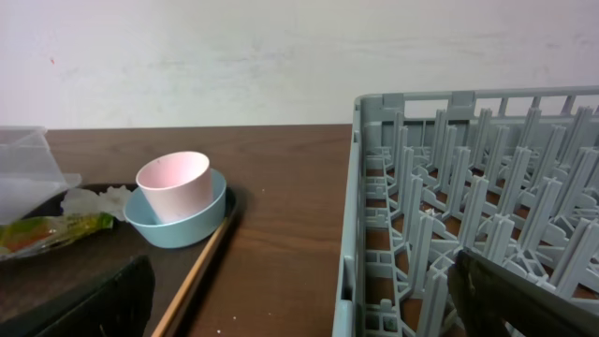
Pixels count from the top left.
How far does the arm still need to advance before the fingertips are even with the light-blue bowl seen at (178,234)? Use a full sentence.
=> To be level with the light-blue bowl, the gripper must still advance 7.5 inches.
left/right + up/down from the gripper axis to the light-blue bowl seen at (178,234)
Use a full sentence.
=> The sideways and vertical offset from the gripper's axis to the light-blue bowl seen at (178,234) is 5.0 inches left and 5.0 inches down.
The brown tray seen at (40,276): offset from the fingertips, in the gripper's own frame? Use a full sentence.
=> In the end effector's own frame, reaching the brown tray seen at (40,276) takes a move of 11.0 inches left, 6.8 inches down and 6.9 inches forward.
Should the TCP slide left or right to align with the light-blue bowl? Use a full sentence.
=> To grasp the light-blue bowl, the jaws have to slide left.
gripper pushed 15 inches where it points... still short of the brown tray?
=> No.
